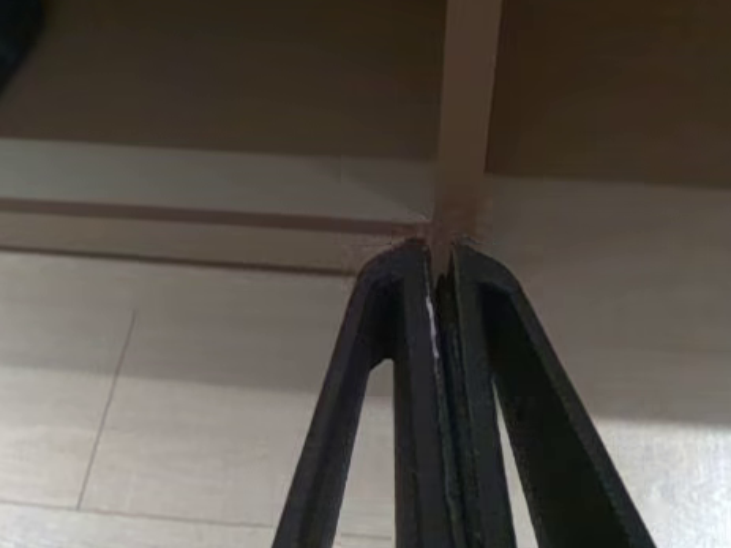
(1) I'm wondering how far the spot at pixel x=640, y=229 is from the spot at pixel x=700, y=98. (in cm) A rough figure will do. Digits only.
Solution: 19
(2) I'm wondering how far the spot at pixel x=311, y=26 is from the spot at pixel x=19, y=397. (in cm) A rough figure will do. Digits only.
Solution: 46
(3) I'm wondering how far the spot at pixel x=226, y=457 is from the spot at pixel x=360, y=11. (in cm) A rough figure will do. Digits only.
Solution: 48
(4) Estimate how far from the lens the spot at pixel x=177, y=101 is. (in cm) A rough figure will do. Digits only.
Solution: 98
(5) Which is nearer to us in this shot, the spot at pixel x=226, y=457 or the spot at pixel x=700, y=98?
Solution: spot at pixel x=226, y=457
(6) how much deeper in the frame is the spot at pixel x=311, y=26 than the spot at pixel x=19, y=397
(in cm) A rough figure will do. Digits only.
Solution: 18
